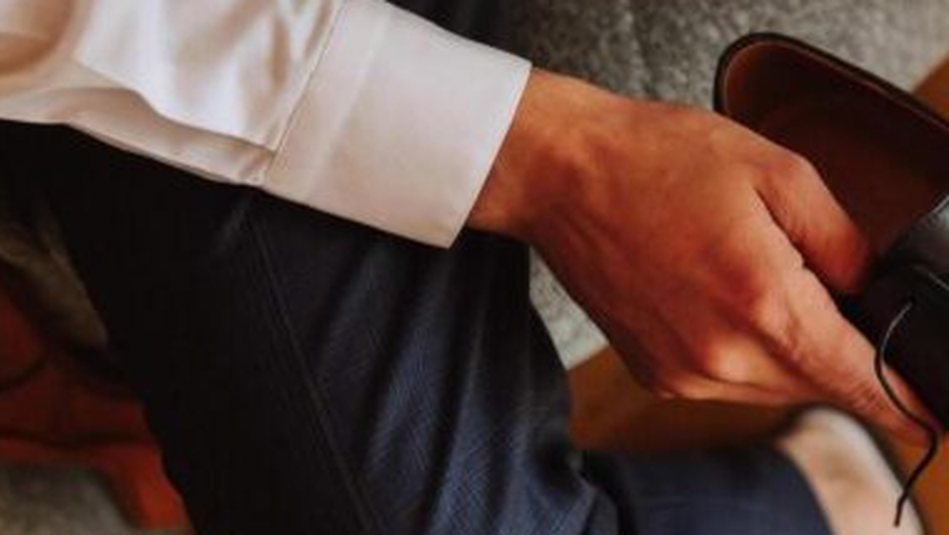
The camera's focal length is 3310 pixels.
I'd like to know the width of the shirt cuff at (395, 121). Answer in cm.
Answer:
7.4 cm
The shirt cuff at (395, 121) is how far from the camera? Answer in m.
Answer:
1.112 m
